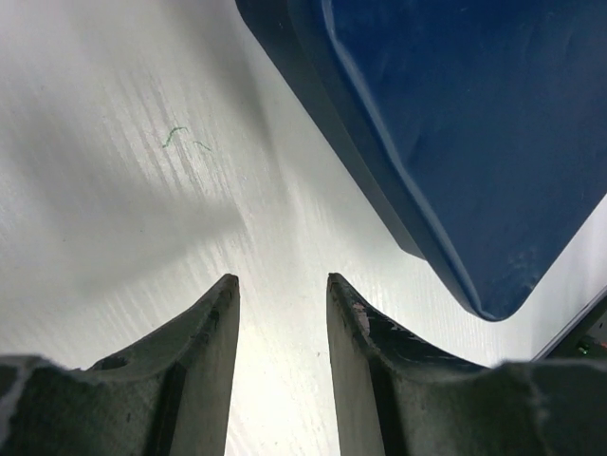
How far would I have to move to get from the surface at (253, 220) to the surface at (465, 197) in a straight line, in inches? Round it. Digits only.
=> 3
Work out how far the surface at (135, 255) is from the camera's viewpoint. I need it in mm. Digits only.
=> 150
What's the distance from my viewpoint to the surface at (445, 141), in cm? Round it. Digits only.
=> 14
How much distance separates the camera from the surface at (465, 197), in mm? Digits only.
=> 149
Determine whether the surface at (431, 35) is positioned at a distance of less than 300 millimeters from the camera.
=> yes
